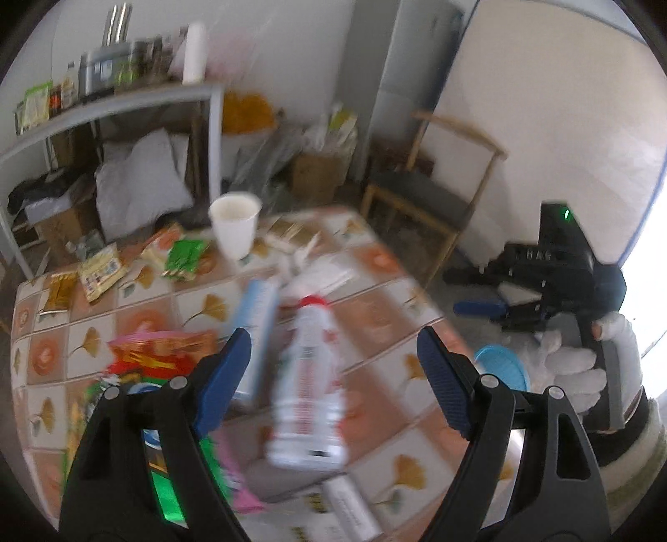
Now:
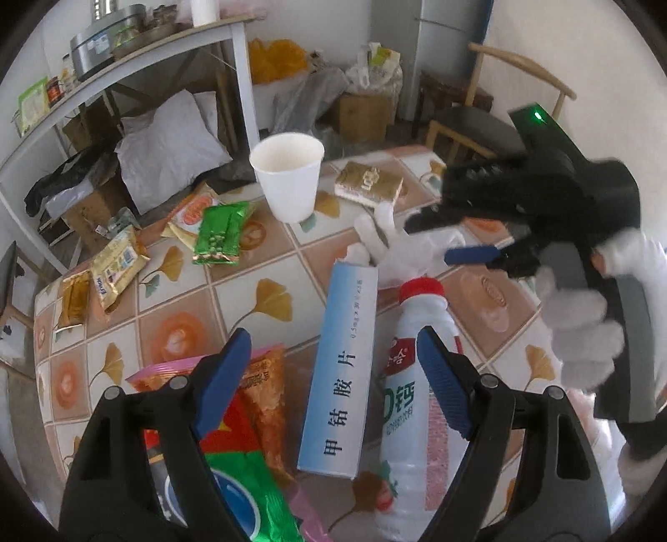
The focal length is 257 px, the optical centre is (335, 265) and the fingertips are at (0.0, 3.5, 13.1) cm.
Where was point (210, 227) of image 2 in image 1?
[177, 254]
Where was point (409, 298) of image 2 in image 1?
[300, 308]
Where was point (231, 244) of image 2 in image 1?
[190, 268]
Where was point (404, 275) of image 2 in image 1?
[301, 295]
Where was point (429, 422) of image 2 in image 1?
[299, 375]
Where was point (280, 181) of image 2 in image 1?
[227, 228]
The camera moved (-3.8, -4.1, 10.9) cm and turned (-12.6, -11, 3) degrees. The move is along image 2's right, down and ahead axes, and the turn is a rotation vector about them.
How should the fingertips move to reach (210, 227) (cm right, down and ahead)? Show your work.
Match in image 1: (177, 254)
Lens distortion: too large to triangulate
Depth ≈ 23.7 cm
Right of the camera ≈ -12.6 cm
Down from the camera ≈ -3.9 cm
Offset = (right, down, depth) − fingertips = (-12.6, -3.9, 23.7) − (0.0, 3.5, 13.1) = (-12.6, -7.4, 10.6) cm
Is that point where the fingertips would close? no
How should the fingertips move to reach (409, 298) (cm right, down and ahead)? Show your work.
Match in image 1: (300, 308)
Lens distortion: small
Without the rotation = (300, 308) rotated by (12.6, 11, -3) degrees = (351, 251)
Shift in x = 351 − 409 = -58 px
Pixels from centre = 351 − 335 = 16 px
Depth = (focal length × move right − pixels from centre × move ahead) ÷ shift = (257 × (-3.8) − 16 × 10.9) ÷ (-58) = (-976.6 − 174.4) ÷ (-58) = -1151 ÷ (-58) = 19.8 cm
Right of the camera ≈ 5.9 cm
Down from the camera ≈ 2.6 cm
Offset = (right, down, depth) − fingertips = (5.9, 2.6, 19.8) − (0.0, 3.5, 13.1) = (5.9, -0.9, 6.7) cm
Is that point where the fingertips would close? no
